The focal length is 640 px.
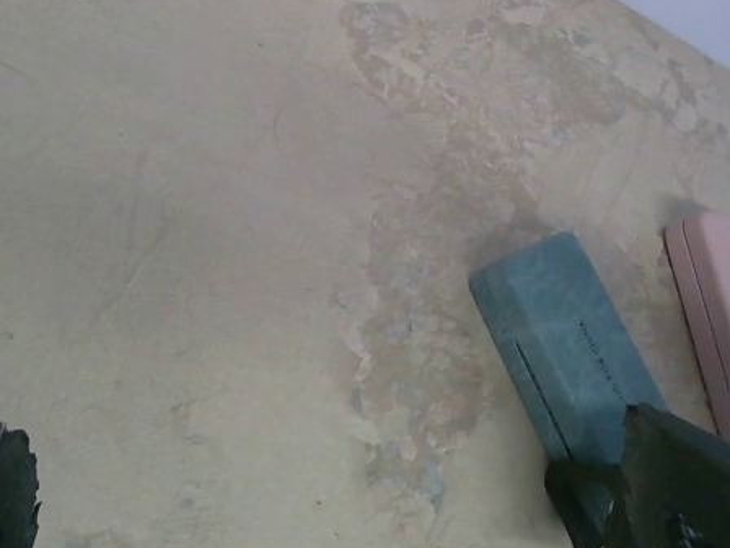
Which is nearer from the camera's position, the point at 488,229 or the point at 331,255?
the point at 331,255

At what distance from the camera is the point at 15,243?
241 millimetres

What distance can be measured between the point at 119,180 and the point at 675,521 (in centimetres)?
24.7

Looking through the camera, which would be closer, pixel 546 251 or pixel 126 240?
pixel 126 240

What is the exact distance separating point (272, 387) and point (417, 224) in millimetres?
127

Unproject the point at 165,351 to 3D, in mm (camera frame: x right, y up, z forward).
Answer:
(-83, -32, 260)

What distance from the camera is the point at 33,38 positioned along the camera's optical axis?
0.269 meters

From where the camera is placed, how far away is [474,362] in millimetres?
345

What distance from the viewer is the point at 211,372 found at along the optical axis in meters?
0.267

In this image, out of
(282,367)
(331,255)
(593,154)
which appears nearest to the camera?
(282,367)

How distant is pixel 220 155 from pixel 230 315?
0.079m

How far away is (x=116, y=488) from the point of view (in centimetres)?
23.5

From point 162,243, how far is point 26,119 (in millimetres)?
78

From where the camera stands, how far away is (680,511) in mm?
85

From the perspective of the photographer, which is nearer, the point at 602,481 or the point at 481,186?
the point at 602,481

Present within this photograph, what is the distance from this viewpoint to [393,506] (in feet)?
0.964

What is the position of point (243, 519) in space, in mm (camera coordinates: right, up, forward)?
(-49, -97, 257)

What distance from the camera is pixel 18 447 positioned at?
9.2 centimetres

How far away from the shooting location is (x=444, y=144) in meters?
0.385

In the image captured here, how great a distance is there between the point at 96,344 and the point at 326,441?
10.7 cm

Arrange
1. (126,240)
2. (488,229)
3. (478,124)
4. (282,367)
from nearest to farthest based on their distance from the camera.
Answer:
(126,240)
(282,367)
(488,229)
(478,124)

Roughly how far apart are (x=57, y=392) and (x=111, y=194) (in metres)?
0.086

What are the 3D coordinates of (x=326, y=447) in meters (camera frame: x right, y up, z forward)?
(-0.017, -0.076, 0.286)
